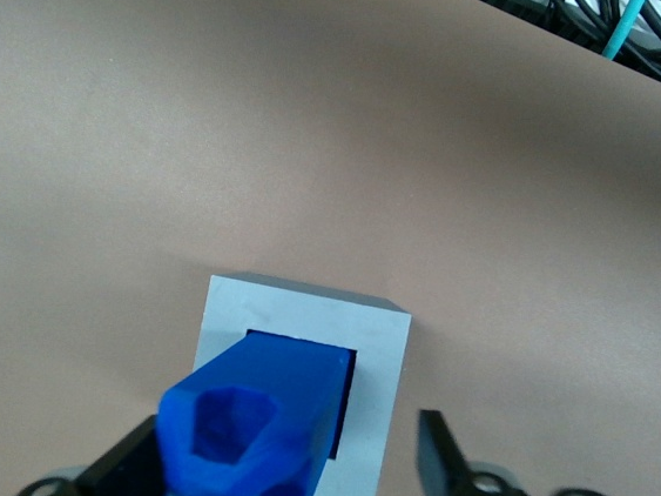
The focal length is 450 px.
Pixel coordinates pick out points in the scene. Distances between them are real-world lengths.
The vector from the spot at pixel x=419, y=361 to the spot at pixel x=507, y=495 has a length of 18.8 cm.
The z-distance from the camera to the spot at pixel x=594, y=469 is 27.8 cm.
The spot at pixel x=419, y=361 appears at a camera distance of 27.8 cm.
